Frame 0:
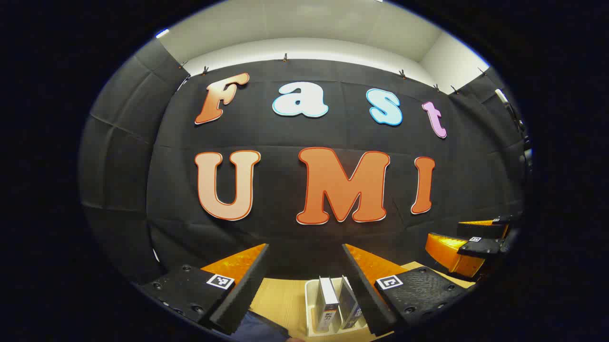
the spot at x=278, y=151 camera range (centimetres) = 55.9
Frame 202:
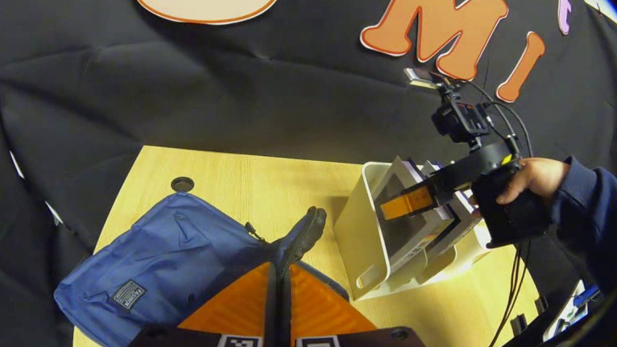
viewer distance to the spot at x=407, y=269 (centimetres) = 43.5
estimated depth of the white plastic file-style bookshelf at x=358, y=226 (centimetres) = 47.9
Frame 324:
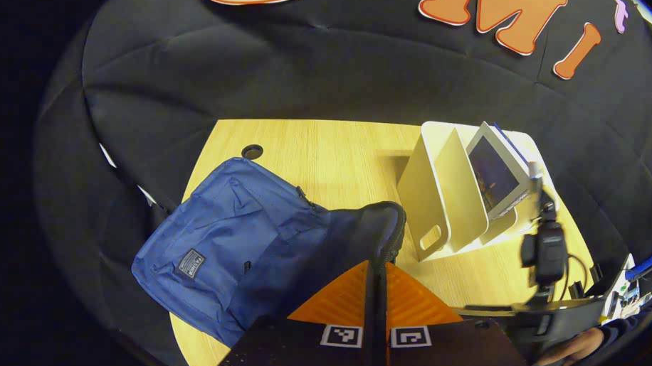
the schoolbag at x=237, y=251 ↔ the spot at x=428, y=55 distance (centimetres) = 57.8
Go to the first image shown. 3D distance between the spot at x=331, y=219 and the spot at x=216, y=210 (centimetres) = 46.9
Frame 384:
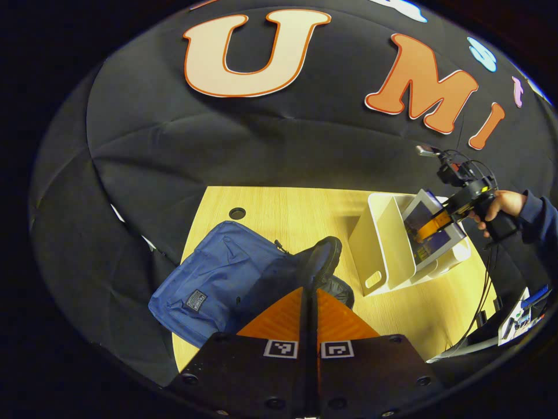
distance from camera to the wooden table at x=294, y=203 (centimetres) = 64.7
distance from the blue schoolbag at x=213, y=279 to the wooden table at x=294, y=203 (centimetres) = 41.1
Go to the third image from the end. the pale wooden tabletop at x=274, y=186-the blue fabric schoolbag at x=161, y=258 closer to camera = blue fabric schoolbag
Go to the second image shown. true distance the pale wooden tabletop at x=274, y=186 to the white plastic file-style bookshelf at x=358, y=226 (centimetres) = 25.2
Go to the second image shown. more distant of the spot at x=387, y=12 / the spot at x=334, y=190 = spot at x=334, y=190
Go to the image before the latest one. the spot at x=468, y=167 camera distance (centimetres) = 36.7
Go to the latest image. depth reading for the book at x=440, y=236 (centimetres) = 28.1
